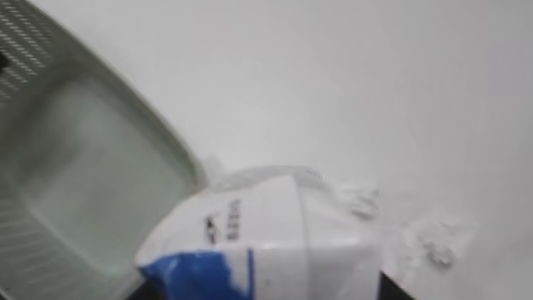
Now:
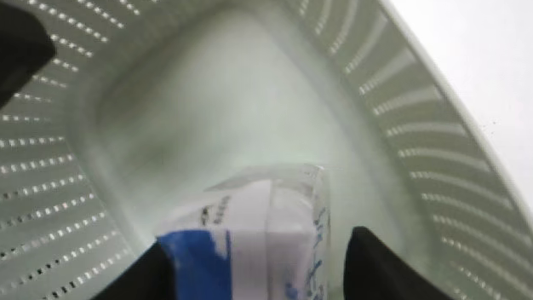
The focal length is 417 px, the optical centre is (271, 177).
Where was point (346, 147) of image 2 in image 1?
[150, 143]
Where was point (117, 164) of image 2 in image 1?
[16, 182]
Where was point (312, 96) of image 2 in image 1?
[126, 121]
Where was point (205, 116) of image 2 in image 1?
[66, 144]
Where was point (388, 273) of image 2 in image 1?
on the gripper
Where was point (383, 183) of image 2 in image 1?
[175, 158]
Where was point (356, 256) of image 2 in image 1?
on the gripper
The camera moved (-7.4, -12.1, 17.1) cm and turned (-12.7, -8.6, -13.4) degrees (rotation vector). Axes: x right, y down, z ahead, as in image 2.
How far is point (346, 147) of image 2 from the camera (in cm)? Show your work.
In image 1: (150, 143)
Lens distortion: small
With the camera's turn undone = (150, 143) rotated by (12.7, 8.6, 13.4) degrees = (233, 29)
Parallax in y = 29 − 147 = -118 px
Pixels from centre = 29 − 177 = -148 px
Depth = (focal length × move down − pixels from centre × move ahead) ÷ parallax = (417 × (-12.1) − (-148) × 17.1) ÷ (-118) = (-5045.7 − (-2530.8)) ÷ (-118) = -2514.9 ÷ (-118) = 21.3 cm
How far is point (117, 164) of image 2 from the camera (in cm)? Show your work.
In image 1: (16, 182)
Lens distortion: small
With the camera's turn undone = (16, 182) rotated by (12.7, 8.6, 13.4) degrees = (104, 42)
Parallax in y = 42 − 164 = -122 px
Pixels from centre = 42 − 177 = -135 px
Depth = (focal length × move down − pixels from centre × move ahead) ÷ parallax = (417 × (-12.1) − (-135) × 17.1) ÷ (-122) = (-5045.7 − (-2308.5)) ÷ (-122) = -2737.2 ÷ (-122) = 22.4 cm
